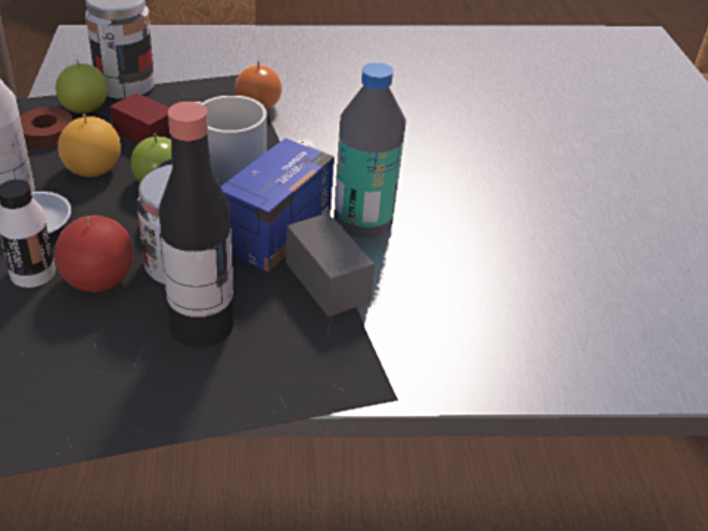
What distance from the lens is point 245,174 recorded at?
2.759 ft

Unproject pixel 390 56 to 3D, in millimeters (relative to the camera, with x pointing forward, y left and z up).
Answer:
(1221, -51, 303)

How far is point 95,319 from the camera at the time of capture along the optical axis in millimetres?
779

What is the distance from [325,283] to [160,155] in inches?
10.24

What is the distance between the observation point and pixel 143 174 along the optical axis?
2.986ft

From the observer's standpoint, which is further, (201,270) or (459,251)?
(459,251)

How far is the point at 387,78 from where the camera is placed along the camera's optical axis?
0.801 metres

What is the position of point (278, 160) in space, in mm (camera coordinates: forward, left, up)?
(864, 79, 109)

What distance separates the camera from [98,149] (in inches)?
35.91

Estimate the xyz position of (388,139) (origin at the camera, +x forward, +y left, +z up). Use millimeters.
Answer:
(824, -33, 123)

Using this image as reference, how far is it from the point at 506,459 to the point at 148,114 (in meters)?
0.989

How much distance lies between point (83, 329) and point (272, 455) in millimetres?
874

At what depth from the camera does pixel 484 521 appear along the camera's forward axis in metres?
1.517

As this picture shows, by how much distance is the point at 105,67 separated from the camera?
3.449 feet

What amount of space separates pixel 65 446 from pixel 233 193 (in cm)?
28.7

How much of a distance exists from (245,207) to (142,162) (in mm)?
168

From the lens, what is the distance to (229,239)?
711mm

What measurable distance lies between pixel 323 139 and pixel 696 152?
1.498 ft

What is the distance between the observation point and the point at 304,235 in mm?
817

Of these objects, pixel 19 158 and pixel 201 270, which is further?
pixel 19 158
